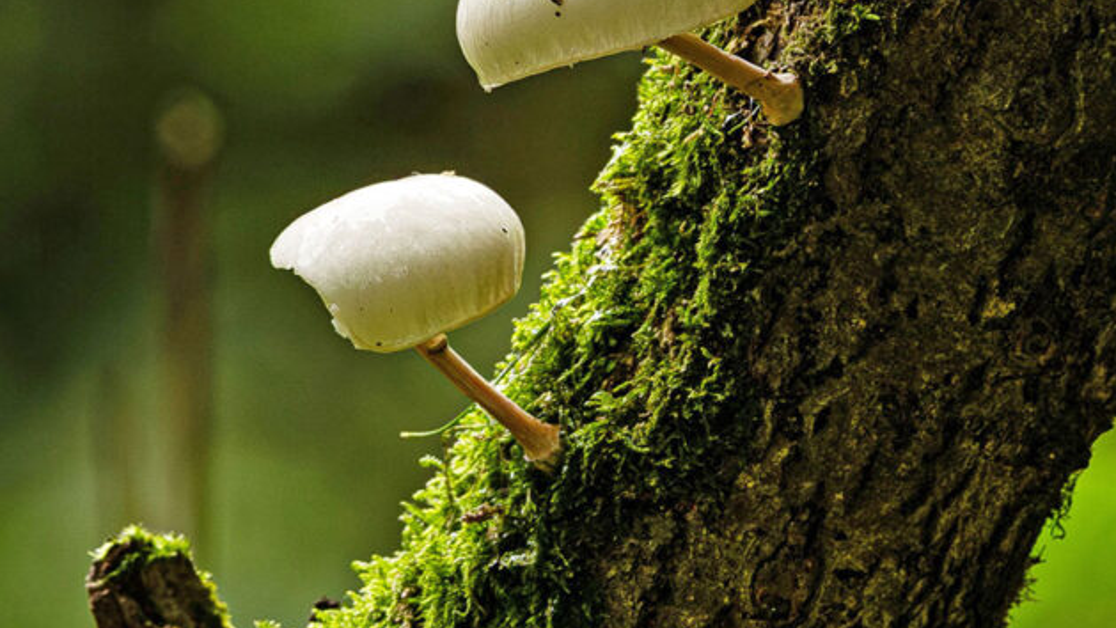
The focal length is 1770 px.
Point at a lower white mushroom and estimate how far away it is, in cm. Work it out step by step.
Pixel: (419, 275)
Edge pixels: (334, 201), (558, 431)
Size in pixels = √((558 - 334)² + (431 - 201)²) = 321 px
Actual size ≈ 4.7 cm
Distance = focal length × actual size / size in pixels = 1770 × 4.7 / 321 = 25.9 cm
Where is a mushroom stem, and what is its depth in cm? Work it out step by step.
Pixel: (494, 403)
Edge pixels: (424, 343), (556, 455)
Size in pixels = √((556 - 424)² + (455 - 343)²) = 173 px
Actual size ≈ 2.7 cm
Distance = focal length × actual size / size in pixels = 1770 × 2.7 / 173 = 27.6 cm
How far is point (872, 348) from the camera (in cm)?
25.6
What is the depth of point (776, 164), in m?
0.26
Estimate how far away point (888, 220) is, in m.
0.26
